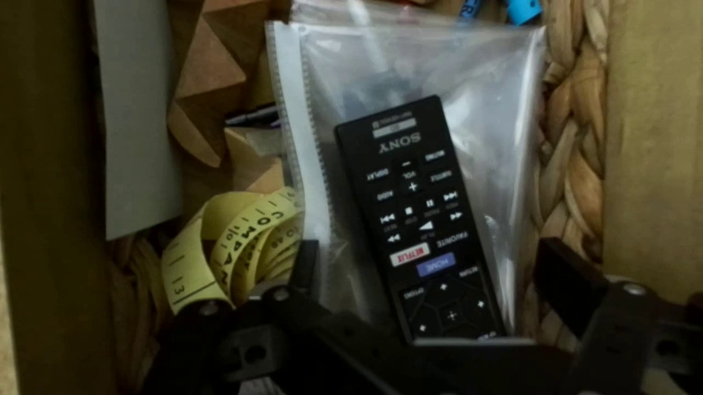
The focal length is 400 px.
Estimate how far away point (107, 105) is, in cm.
11.1
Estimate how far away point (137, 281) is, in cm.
13.7
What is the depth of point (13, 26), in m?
0.08
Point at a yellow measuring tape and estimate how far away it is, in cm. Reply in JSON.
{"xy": [189, 269], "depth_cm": 13.5}
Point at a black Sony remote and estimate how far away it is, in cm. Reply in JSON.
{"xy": [420, 219], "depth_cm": 15.5}
